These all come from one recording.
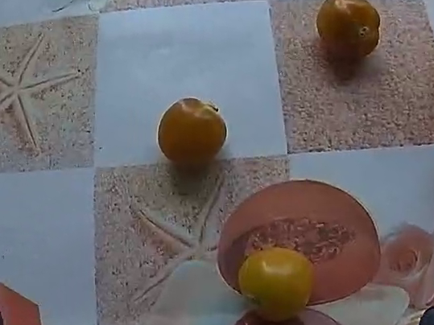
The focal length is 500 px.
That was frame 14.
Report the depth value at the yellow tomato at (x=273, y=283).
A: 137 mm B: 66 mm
A
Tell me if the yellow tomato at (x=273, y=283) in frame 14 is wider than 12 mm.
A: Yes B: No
A
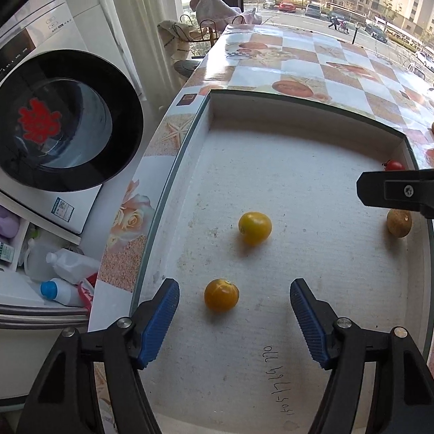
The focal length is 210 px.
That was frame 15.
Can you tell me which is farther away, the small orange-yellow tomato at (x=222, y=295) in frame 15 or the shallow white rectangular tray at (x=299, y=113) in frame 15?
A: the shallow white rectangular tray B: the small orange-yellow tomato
A
